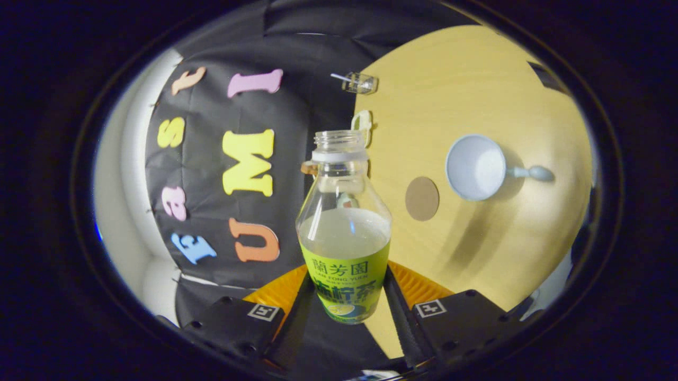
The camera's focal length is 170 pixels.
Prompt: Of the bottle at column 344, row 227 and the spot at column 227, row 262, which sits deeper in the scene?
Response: It would be the spot at column 227, row 262.

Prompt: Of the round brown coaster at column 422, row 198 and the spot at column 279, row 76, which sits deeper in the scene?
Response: It would be the spot at column 279, row 76.

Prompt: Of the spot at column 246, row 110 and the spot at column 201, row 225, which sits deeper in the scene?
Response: It would be the spot at column 201, row 225.

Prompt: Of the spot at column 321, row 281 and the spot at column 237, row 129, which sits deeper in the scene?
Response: It would be the spot at column 237, row 129.

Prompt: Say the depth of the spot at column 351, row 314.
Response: I'd estimate 11.0 cm.

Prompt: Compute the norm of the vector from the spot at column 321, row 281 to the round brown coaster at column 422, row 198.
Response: It comes to 31.3 cm.

